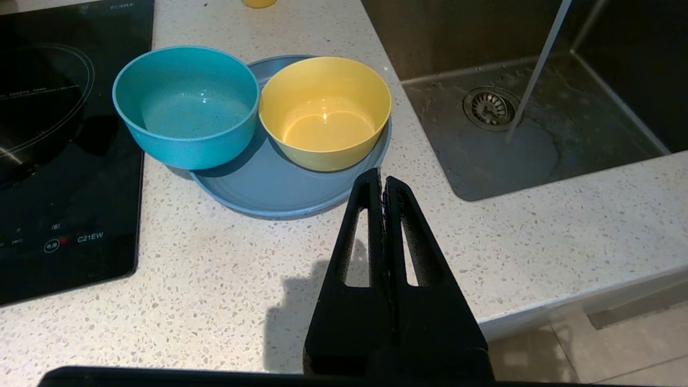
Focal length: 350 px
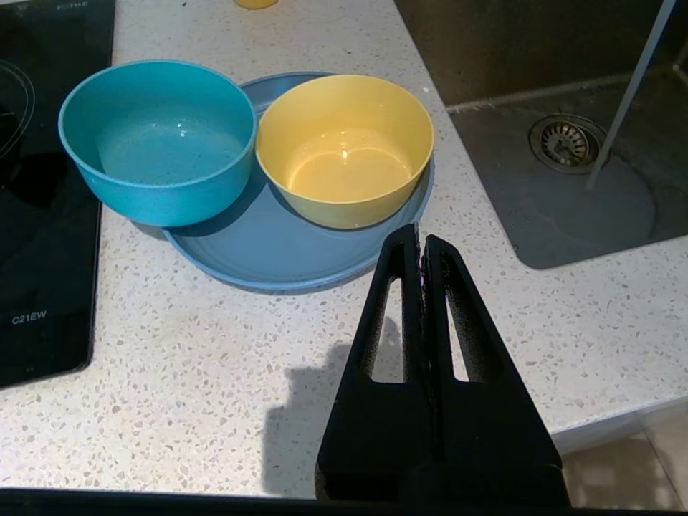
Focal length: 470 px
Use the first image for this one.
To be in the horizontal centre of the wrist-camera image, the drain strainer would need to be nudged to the left.
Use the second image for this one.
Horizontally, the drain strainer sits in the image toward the right.
